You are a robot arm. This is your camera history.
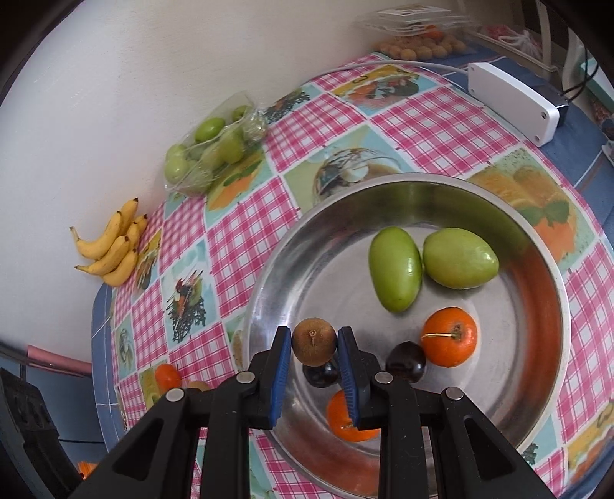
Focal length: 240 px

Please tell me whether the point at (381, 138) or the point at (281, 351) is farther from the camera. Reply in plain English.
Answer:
Out of the point at (381, 138) and the point at (281, 351), the one further from the camera is the point at (381, 138).
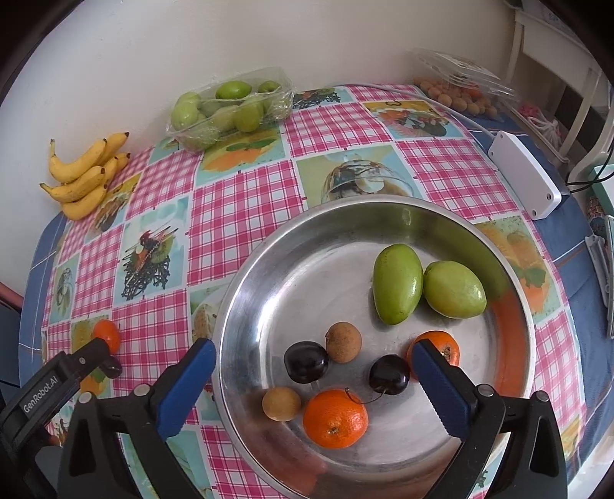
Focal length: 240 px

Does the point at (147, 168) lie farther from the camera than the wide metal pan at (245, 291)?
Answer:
Yes
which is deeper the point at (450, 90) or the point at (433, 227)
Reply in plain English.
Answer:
Of the point at (450, 90) and the point at (433, 227), the more distant from the viewpoint is the point at (450, 90).
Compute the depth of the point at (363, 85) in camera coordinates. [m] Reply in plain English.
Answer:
From where the picture was taken, the point at (363, 85) is about 0.313 m away.
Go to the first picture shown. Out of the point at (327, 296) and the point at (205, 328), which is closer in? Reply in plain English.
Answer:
The nearer to the camera, of the point at (327, 296) and the point at (205, 328), is the point at (327, 296).
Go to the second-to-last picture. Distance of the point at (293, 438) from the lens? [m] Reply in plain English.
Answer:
The point at (293, 438) is at a depth of 0.142 m.
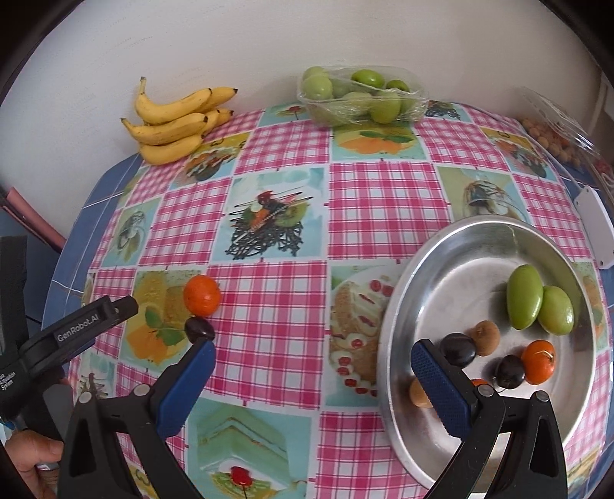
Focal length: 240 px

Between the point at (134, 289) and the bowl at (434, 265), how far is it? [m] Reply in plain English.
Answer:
Going straight from the bowl at (434, 265) to the point at (134, 289) covers 0.330 m.
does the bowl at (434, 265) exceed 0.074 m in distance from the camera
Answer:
Yes
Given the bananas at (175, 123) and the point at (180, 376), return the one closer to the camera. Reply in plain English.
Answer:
From the camera's viewpoint, the closer of the bananas at (175, 123) and the point at (180, 376) is the point at (180, 376).
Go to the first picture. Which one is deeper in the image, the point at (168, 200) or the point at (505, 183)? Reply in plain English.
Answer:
Out of the point at (505, 183) and the point at (168, 200), the one further from the camera is the point at (168, 200).
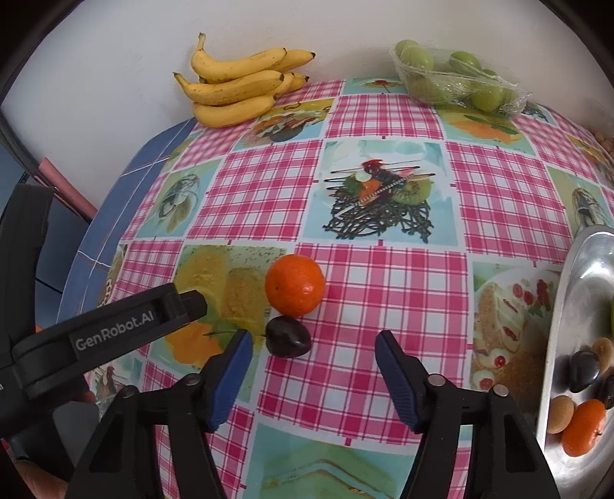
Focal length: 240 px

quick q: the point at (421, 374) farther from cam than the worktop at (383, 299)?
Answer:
No
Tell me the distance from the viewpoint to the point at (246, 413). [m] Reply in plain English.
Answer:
The camera depth at the point at (246, 413) is 0.131 m.
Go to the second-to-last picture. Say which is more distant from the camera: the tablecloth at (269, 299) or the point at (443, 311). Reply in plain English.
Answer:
Of the tablecloth at (269, 299) and the point at (443, 311), the one with the larger depth is the tablecloth at (269, 299).
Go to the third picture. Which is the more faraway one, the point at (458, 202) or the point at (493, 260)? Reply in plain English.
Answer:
Of the point at (458, 202) and the point at (493, 260), the more distant from the viewpoint is the point at (458, 202).
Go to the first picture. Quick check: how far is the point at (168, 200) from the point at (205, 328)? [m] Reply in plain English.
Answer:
The vector from the point at (168, 200) to the point at (205, 328) has a length of 0.317 m.
